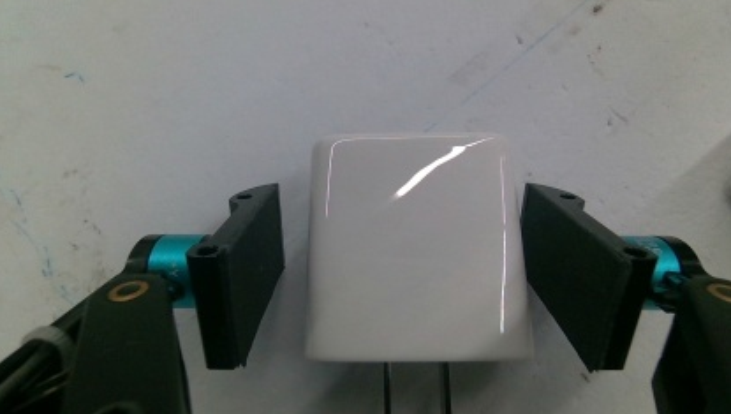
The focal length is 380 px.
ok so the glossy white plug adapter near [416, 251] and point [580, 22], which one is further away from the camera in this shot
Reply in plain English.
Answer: Comparing the glossy white plug adapter near [416, 251] with point [580, 22], the object at greater depth is point [580, 22].
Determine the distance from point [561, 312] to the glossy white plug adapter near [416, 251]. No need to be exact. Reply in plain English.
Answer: The distance of point [561, 312] from the glossy white plug adapter near [416, 251] is about 0.03 metres.
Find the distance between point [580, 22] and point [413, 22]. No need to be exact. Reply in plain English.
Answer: As the crow flies, point [580, 22] to point [413, 22] is 0.06 metres.
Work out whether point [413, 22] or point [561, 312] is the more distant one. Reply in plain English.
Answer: Ranking point [413, 22] and point [561, 312] by depth, the farther comes out as point [413, 22].
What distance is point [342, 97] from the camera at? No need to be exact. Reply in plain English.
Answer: The camera depth at point [342, 97] is 0.12 metres.
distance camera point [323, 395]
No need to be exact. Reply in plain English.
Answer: From the viewpoint of this photo, point [323, 395] is 0.10 metres away.
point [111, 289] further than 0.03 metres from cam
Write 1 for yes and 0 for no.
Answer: 1
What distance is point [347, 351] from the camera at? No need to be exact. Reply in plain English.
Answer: From the lens, point [347, 351] is about 0.07 metres away.
